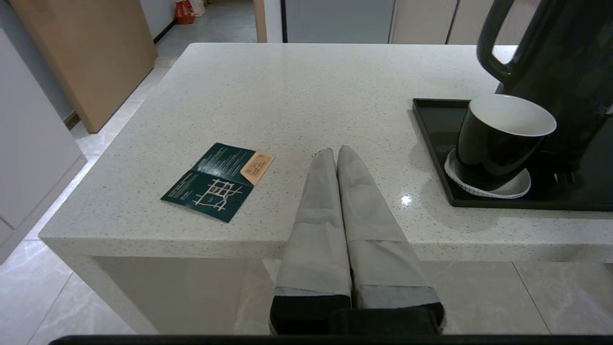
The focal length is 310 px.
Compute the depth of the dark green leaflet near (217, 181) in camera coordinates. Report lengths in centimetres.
41.1
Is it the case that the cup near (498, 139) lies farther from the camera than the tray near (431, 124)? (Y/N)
N
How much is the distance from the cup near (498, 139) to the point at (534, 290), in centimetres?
113.1
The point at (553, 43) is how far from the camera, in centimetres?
37.1
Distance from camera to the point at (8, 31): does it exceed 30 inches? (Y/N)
Y
